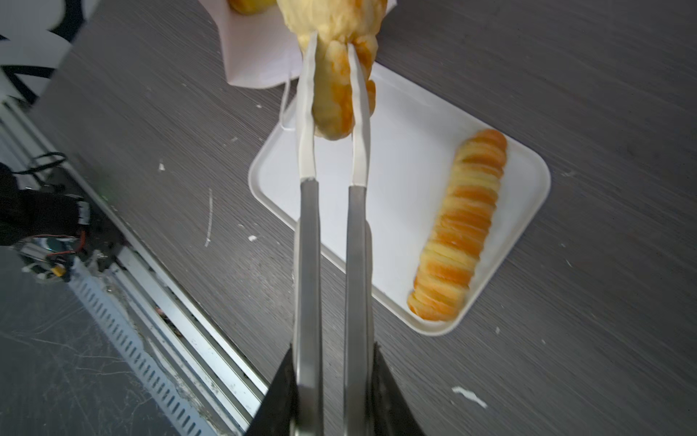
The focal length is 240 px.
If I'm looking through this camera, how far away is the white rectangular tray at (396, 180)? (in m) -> Seen from the camera, the white rectangular tray at (396, 180) lies at a depth of 0.297 m.
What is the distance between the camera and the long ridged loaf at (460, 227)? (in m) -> From where the picture was taken, the long ridged loaf at (460, 227) is about 0.247 m away.
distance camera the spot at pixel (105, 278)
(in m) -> The estimated depth of the spot at pixel (105, 278) from the camera is 0.372 m.
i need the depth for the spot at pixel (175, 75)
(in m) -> Seen from the camera, the spot at pixel (175, 75) lies at a depth of 0.392 m.
